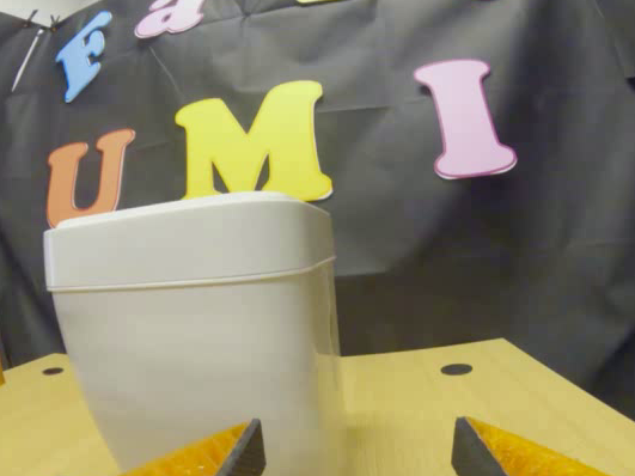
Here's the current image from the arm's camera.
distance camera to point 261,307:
19.9 centimetres
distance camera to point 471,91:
68.6 centimetres
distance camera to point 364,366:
66.6 centimetres
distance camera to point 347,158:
76.0 centimetres
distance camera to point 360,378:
60.7 centimetres
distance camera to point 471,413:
40.5 centimetres
